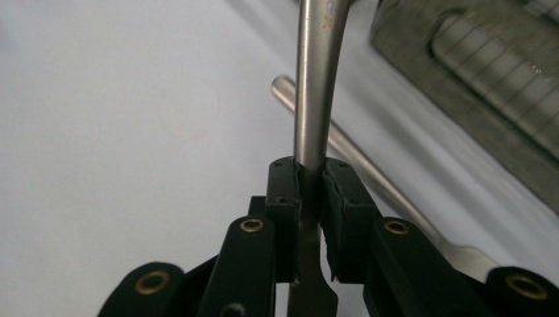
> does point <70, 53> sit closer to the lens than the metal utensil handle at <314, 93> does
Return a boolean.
false
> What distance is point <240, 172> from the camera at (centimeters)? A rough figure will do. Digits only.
16
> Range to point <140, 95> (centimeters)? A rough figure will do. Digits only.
18
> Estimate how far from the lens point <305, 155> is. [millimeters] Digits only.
94
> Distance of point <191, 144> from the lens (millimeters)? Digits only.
168
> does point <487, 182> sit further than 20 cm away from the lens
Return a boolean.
false
